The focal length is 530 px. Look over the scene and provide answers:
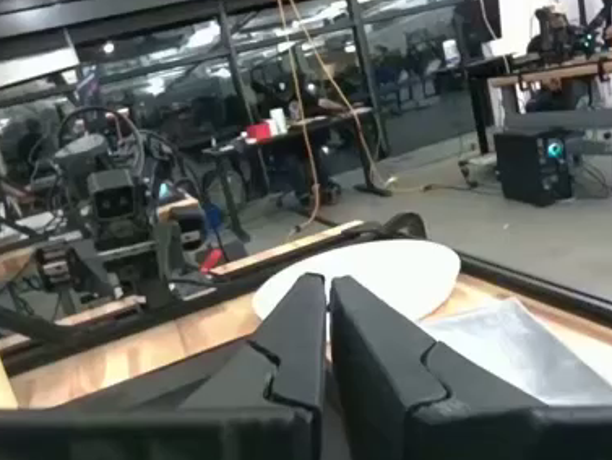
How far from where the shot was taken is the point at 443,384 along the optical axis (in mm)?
65

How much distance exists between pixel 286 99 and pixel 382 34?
1.132m

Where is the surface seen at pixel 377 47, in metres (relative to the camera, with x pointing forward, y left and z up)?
(4.975, -0.672, 1.724)

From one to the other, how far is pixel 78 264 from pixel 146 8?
436.0 centimetres

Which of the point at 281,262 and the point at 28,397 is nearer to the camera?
the point at 28,397

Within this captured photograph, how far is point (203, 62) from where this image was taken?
4.567m

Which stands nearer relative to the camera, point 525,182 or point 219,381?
point 219,381

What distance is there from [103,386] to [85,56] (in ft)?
14.163

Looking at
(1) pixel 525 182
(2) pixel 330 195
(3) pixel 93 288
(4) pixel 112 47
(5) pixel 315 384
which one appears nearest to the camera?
(5) pixel 315 384

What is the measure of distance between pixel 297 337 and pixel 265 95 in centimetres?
482.6

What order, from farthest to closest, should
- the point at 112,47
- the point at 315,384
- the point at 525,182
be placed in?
1. the point at 112,47
2. the point at 525,182
3. the point at 315,384

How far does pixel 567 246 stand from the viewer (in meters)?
2.874

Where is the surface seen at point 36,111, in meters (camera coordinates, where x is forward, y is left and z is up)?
(4.037, 2.120, 0.932)

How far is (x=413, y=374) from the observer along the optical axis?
6.8 centimetres

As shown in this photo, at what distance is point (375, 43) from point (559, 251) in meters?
2.924

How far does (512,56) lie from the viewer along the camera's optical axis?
4.025 m

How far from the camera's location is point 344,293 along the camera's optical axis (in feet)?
0.316

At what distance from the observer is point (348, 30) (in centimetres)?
487.6

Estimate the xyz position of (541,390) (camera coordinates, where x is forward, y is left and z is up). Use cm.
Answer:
(40.2, -17.5, -11.9)

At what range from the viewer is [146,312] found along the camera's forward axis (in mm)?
755

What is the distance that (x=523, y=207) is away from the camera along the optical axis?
3702 mm

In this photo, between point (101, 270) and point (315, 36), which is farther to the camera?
point (315, 36)

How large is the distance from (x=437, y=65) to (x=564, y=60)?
176.0 centimetres
